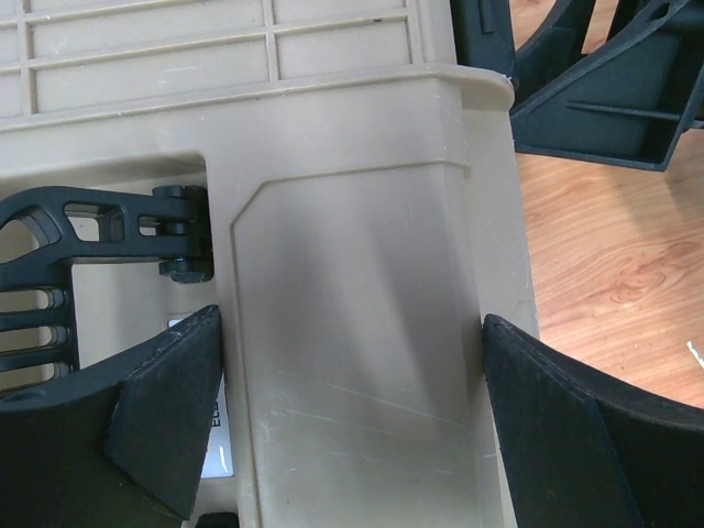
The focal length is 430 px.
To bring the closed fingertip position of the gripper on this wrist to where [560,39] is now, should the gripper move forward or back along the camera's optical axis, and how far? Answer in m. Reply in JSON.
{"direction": "forward", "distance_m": 0.097}

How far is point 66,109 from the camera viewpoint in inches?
5.43

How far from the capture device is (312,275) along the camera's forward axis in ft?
0.430

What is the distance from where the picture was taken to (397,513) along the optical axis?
12.7 centimetres

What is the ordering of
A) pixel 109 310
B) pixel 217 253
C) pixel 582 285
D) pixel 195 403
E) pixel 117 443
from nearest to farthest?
1. pixel 117 443
2. pixel 195 403
3. pixel 217 253
4. pixel 109 310
5. pixel 582 285

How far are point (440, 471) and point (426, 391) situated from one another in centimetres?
2.4

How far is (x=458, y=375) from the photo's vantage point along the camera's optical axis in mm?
128

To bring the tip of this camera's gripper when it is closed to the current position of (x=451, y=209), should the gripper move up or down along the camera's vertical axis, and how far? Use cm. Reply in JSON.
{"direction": "up", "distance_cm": 3.6}

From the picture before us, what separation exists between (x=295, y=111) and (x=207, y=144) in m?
0.030

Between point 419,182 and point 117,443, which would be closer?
point 117,443

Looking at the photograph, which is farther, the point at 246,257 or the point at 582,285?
the point at 582,285

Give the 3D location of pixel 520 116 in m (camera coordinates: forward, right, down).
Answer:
(0.189, 0.072, -0.067)

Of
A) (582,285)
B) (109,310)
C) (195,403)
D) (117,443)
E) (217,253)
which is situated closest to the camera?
(117,443)

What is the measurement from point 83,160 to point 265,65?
0.219ft

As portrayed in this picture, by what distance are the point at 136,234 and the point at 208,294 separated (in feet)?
0.127

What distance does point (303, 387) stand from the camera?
129 millimetres

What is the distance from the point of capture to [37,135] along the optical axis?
0.139 metres

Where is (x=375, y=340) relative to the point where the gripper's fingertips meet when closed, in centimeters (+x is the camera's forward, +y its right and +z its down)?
(-1.9, 0.6, 0.3)

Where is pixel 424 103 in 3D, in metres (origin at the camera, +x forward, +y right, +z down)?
(0.130, 0.020, -0.050)

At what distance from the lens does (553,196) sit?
34.3 cm

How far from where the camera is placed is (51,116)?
13.8cm

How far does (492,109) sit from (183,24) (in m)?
0.108

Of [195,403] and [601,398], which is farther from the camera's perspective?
[195,403]

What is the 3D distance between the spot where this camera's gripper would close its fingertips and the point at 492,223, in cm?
5.9

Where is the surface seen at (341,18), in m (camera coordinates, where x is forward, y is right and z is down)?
(0.134, -0.005, -0.079)

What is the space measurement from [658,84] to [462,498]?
0.616ft

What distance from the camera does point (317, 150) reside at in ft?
0.433
